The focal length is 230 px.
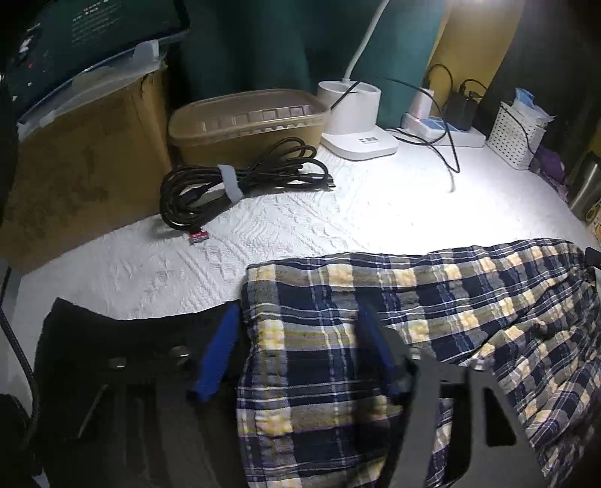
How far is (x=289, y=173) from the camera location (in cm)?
20.2

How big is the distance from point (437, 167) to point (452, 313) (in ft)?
0.692

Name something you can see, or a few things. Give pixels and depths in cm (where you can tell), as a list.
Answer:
- coiled cable (233, 184)
- desk lamp (357, 113): 24.1 cm
- plaid pants (432, 319): 12.8 cm
- white quilted tabletop (338, 210): 19.2 cm
- black garment (124, 338): 10.4 cm

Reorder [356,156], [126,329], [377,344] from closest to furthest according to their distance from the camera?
[377,344] → [126,329] → [356,156]

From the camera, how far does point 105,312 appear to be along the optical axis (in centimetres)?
12.5

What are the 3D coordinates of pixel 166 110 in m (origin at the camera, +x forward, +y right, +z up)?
(0.176, -0.136, 0.141)

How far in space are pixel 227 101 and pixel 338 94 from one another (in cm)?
12.5

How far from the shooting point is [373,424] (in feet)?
0.273

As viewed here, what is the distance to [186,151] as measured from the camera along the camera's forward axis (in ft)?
0.565

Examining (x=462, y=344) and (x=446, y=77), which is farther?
(x=446, y=77)

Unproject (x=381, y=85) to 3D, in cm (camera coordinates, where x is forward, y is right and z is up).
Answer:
(23.9, 11.0, 21.9)

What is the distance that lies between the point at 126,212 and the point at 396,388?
23.0cm

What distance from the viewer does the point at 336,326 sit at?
11.2 cm

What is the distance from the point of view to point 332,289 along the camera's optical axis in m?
0.131

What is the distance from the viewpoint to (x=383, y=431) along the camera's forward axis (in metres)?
0.081

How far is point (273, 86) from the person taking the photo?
0.785ft

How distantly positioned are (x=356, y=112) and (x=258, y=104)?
0.117 metres

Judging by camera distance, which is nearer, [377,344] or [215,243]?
[377,344]
